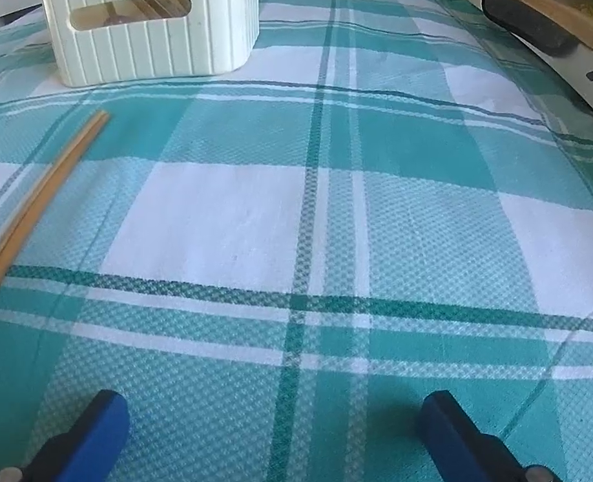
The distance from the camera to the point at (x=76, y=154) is 19.6 cm.
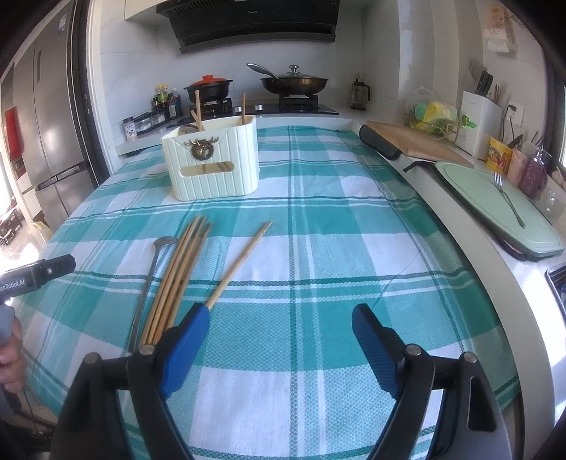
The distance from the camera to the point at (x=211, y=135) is 29.6 cm.
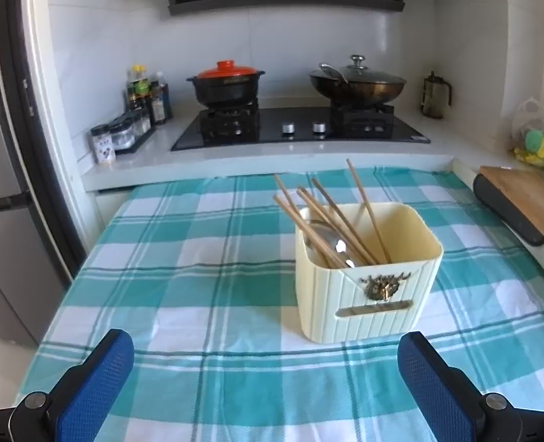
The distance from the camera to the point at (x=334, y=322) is 35.0 cm.
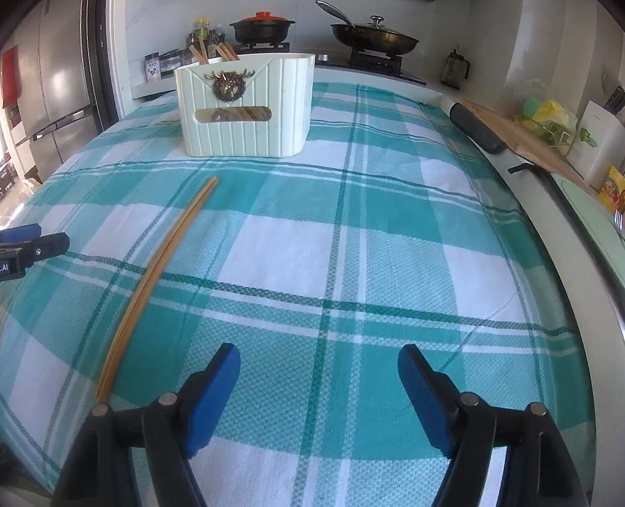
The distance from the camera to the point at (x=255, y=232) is 21.1 cm.
